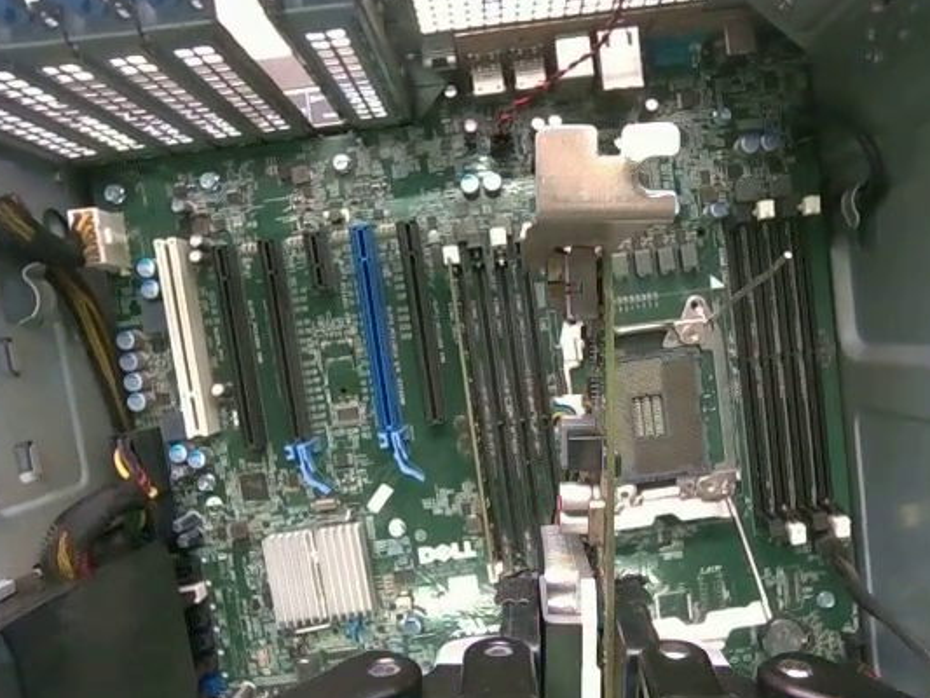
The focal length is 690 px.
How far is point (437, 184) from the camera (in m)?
0.30
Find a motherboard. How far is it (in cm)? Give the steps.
Location: (356, 370)
Edges: (166, 440), (834, 336)
Apparent size = √((834 − 166)² + (440 − 336)²) = 676 px
Actual size ≈ 30.6 cm
Depth = focal length × actual size ÷ apparent size = 690 × 30.6 ÷ 676 = 31.2 cm
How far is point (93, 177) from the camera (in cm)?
29.8
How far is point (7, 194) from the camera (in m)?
0.24
